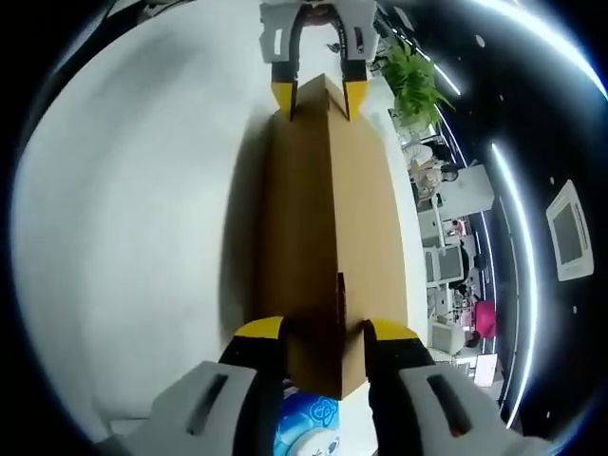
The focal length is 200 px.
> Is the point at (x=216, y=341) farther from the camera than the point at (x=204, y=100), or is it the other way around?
The point at (x=204, y=100).
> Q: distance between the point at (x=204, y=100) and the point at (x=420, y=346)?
0.284 m.
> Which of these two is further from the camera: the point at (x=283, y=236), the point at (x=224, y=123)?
The point at (x=224, y=123).
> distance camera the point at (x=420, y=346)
0.071 m.
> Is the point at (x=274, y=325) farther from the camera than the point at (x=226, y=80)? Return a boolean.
False
